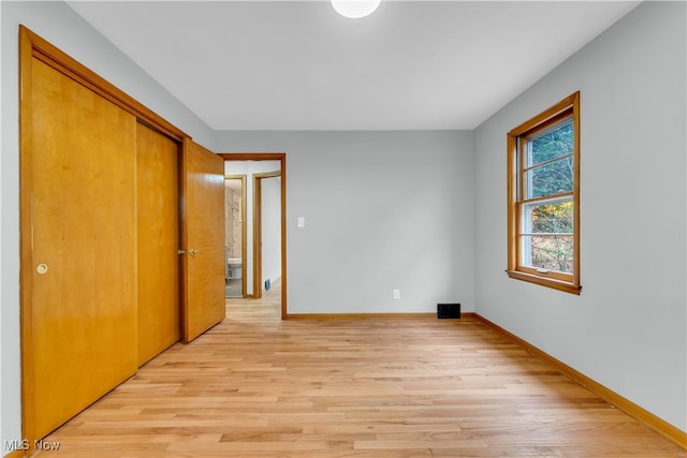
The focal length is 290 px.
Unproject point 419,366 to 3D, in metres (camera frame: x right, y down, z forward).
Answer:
(0.61, 1.11, 2.35)

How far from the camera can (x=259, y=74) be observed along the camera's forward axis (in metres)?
2.32

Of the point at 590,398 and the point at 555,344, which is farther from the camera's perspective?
the point at 555,344

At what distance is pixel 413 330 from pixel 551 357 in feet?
4.09

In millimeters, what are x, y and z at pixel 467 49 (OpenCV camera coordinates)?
(864, -1250, 2023)

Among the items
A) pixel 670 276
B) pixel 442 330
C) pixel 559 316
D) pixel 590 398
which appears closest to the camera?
pixel 670 276

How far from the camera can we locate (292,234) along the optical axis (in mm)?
3645

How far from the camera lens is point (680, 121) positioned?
1472 millimetres

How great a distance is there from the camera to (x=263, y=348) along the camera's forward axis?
2.76 metres

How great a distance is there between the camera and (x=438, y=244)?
3.65 metres

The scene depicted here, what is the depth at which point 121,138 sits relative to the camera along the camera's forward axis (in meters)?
2.06

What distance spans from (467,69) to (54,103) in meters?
2.69

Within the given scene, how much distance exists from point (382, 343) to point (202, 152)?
2.73 m

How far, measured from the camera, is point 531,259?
9.28 ft

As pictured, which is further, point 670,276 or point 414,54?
point 414,54

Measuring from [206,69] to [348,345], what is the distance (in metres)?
2.66

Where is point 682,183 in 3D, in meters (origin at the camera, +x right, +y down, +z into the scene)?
(1.70, -0.23, 1.46)

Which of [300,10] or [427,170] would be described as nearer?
[300,10]

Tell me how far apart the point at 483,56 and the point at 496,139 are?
4.27 ft

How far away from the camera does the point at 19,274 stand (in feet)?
4.45

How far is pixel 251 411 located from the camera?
5.85 ft

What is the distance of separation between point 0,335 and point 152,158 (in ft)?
5.50

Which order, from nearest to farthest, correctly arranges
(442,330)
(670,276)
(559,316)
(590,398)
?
1. (670,276)
2. (590,398)
3. (559,316)
4. (442,330)
